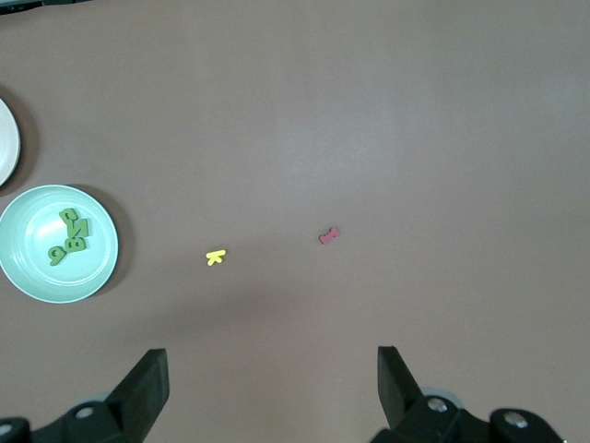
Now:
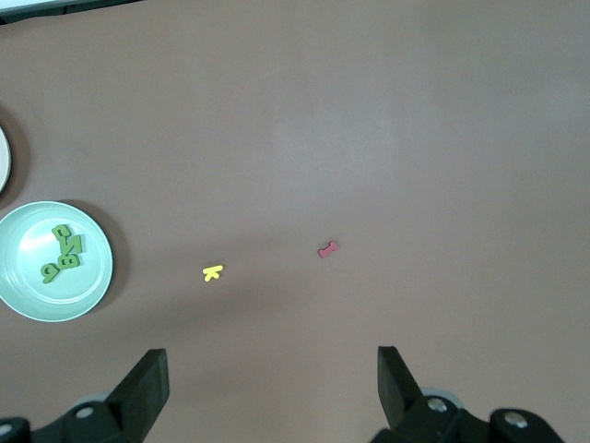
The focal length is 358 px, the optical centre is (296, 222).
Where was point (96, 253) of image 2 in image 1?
[102, 237]
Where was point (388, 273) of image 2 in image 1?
[388, 260]
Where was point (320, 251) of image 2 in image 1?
[321, 237]
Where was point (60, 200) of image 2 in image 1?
[68, 184]
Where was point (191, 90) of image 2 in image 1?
[196, 78]
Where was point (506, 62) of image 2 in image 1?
[506, 53]
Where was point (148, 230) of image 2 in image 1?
[153, 214]
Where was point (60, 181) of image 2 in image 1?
[68, 165]
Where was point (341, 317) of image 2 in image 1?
[341, 303]
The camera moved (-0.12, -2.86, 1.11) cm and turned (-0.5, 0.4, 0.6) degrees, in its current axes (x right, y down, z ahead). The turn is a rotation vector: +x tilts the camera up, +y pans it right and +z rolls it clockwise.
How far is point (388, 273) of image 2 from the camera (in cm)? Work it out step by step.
Same point in image 1: (388, 260)
Lens distortion: small
Without the rotation = (388, 260) rotated by (0.5, -0.4, -0.6) degrees = (386, 256)
Parallax in y = 256 - 273 = -17 px
Pixels from centre = 256 - 222 = 34 px
Depth = (focal length · move down - pixels from centre · move ahead) / parallax = (358 · (-2.86) - 34 · 1.11) / (-17) = (-1023.88 - 37.74) / (-17) = -1061.62 / (-17) = 62.4 cm
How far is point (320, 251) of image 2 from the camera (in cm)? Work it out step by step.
Same point in image 1: (321, 237)
Lens distortion: small
Without the rotation = (321, 237) rotated by (0.5, -0.4, -0.6) degrees = (319, 234)
Parallax in y = 234 - 251 = -17 px
Pixels from centre = 234 - 222 = 12 px
Depth = (focal length · move down - pixels from centre · move ahead) / parallax = (358 · (-2.86) - 12 · 1.11) / (-17) = (-1023.88 - 13.32) / (-17) = -1037.2 / (-17) = 61.0 cm
